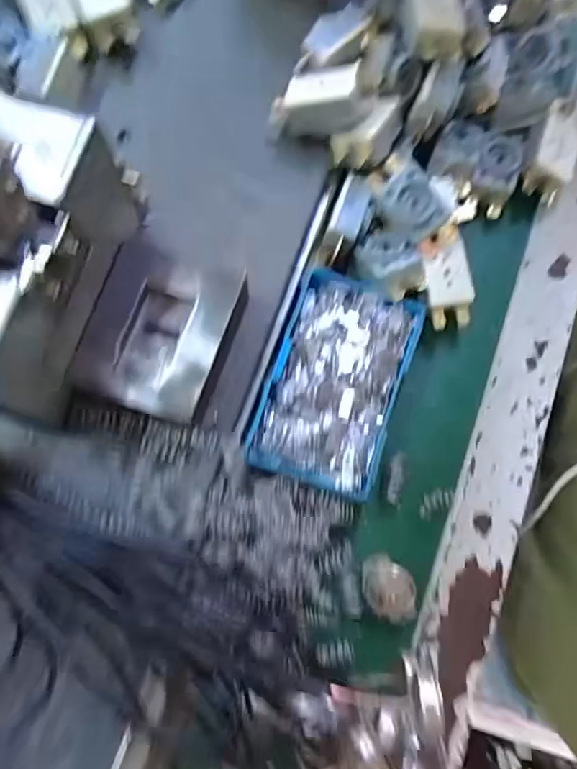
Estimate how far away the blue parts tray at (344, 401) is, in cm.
29.0
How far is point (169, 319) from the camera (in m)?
0.26
